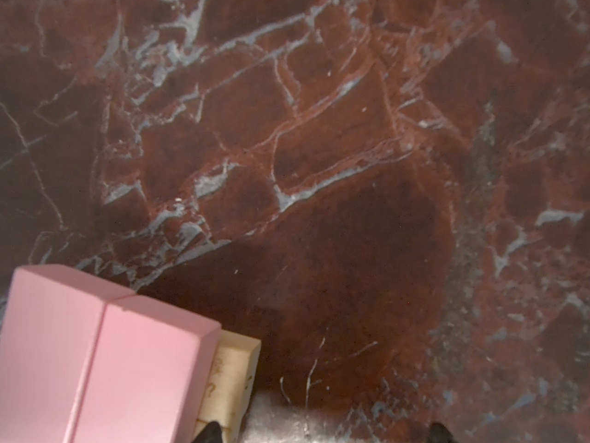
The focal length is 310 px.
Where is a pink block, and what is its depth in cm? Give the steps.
Pixel: (155, 351)
Edge pixels: (83, 402), (178, 427)
Size in the image = √((178 − 83)² + (427 − 402)²) = 98 px
True size ≈ 2.9 cm
Depth = focal length × true size / size in the image = 310 × 2.9 / 98 = 9.2 cm
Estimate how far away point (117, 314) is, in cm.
8.9
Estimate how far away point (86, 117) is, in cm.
11.7
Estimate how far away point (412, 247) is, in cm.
10.8
